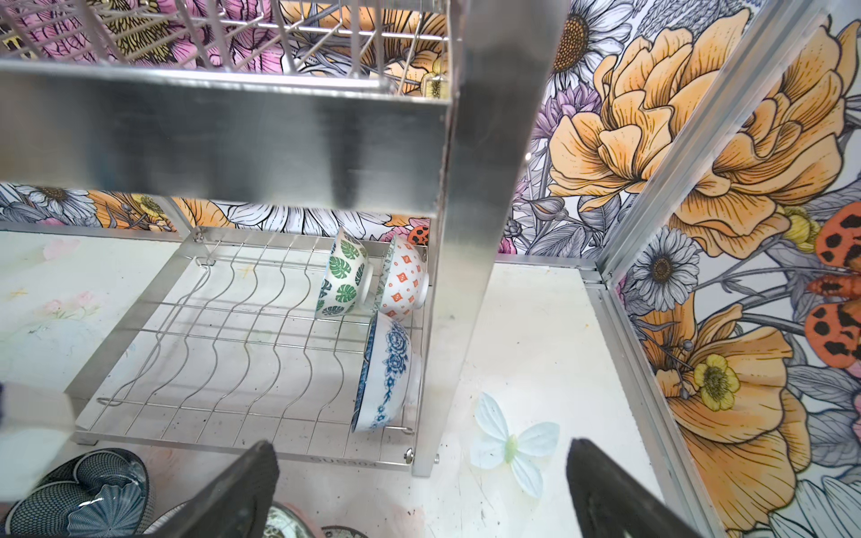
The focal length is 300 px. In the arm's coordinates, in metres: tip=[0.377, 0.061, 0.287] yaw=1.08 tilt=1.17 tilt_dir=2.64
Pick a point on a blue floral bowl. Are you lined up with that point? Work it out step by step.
Blue floral bowl: at (91, 497)
Spot straight below the gripper: (408, 527)
Gap right in the picture ≈ -0.314 m
Gap up in the picture ≈ 0.021 m
Picture right, in the arm's axes = (cos(yaw), sin(yaw)) = (cos(1.08), sin(1.08)) = (0.471, 0.882)
Picture up, in the arm's axes = (-sin(yaw), cos(yaw)) = (-0.882, 0.471)
Move = gap right * picture right + gap up * picture up = -0.314 * (0.471, 0.882) + 0.021 * (-0.882, 0.471) = (-0.166, -0.267) m
New position = tip + move = (0.377, 0.061) + (-0.166, -0.267) = (0.211, -0.206) m
Distance to move = sqrt((-0.166)^2 + (-0.267)^2) = 0.314 m
Lined up (within 0.02 m)? 0.314 >= 0.02, so no
